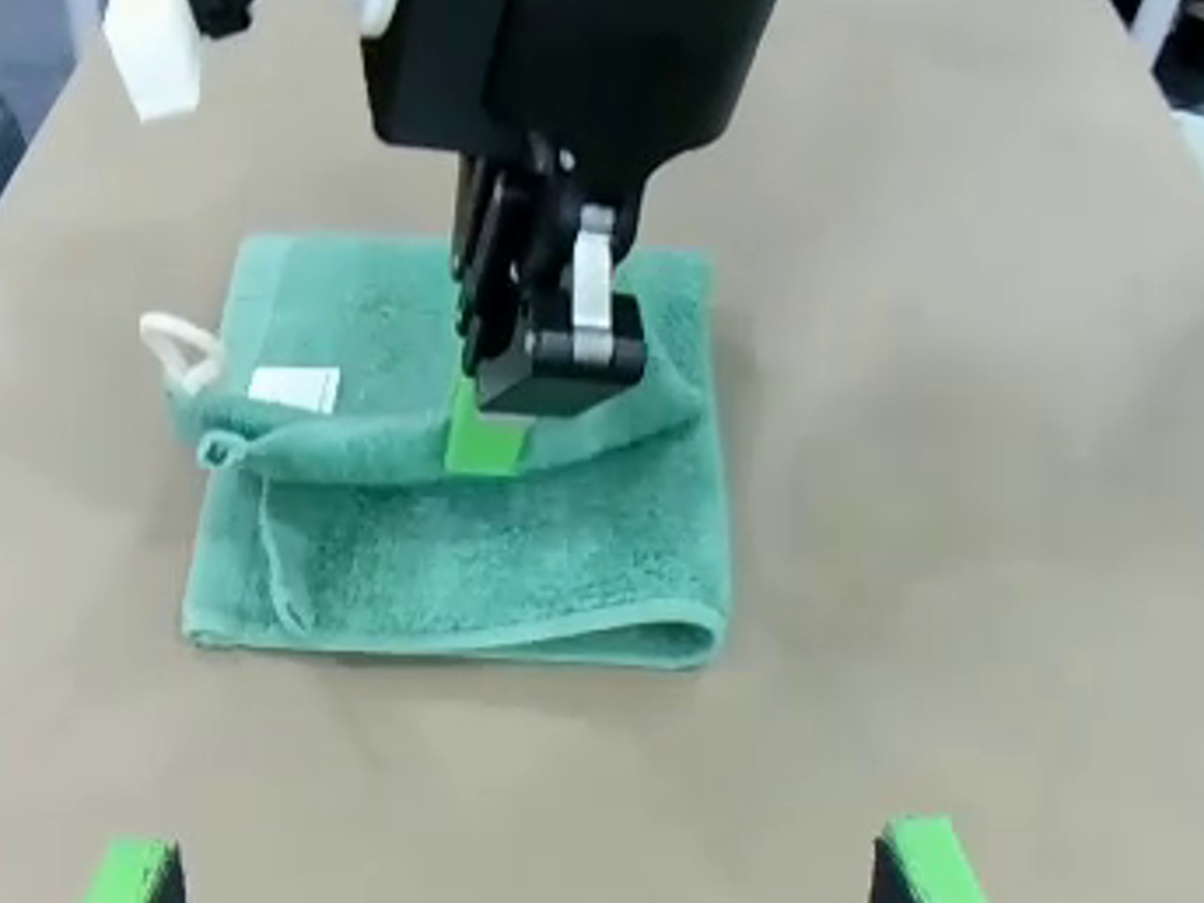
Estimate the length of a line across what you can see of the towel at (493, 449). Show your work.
Real size ≈ 18.5 cm
Edges: (195, 438), (723, 458)
Apparent size = √((723 − 195)² + (458 − 438)²) = 528 px
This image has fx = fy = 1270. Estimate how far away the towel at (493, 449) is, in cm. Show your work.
Depth = focal length × real size / apparent size = 1270 × 18.5 / 528 = 44.5 cm
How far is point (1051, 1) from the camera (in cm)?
71.4
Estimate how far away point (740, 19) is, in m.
0.259
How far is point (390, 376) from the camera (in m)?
0.461
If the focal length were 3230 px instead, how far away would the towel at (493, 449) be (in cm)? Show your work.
Depth = focal length × real size / apparent size = 3230 × 18.5 / 528 = 113.2 cm
